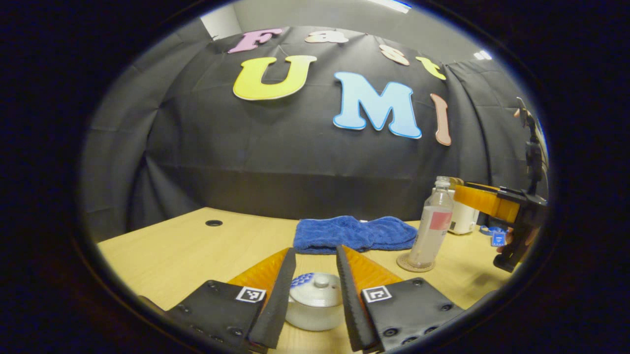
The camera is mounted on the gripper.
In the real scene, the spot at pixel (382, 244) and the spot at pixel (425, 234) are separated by 0.148m, point to point.
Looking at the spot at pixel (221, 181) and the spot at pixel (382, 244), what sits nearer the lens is the spot at pixel (382, 244).
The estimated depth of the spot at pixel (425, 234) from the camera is 0.233m.
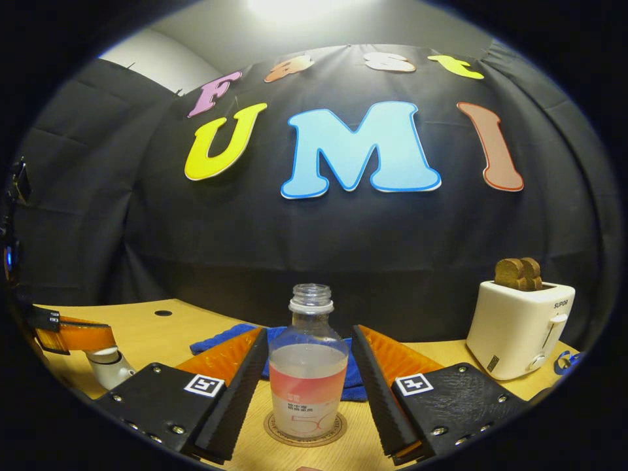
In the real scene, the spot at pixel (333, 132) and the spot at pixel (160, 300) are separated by 0.883m, point to point.
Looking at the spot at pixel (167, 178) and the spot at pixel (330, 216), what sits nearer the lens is the spot at pixel (330, 216).
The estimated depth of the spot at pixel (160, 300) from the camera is 0.627m.
